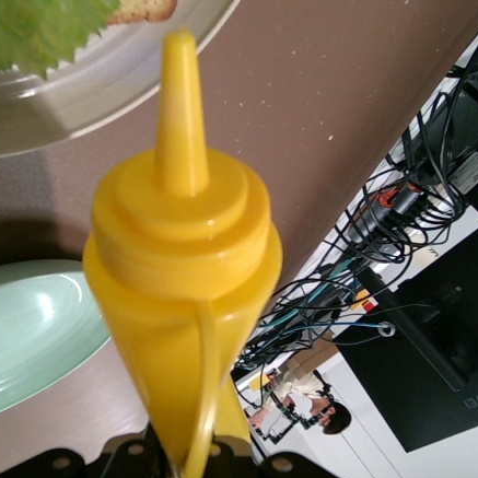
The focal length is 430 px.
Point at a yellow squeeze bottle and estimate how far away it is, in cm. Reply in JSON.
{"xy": [182, 254], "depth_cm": 10.2}
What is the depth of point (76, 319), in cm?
35.6
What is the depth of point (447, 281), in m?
0.84
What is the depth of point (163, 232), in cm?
10.2
